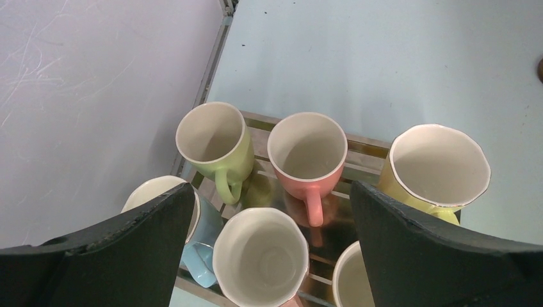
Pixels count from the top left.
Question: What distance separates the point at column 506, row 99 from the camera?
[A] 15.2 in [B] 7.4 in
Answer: [A]

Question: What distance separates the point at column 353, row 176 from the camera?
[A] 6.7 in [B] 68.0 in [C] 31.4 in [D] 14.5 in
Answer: [D]

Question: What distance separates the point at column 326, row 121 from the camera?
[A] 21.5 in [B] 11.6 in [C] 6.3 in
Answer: [B]

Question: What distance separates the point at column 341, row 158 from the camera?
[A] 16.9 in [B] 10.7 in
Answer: [B]

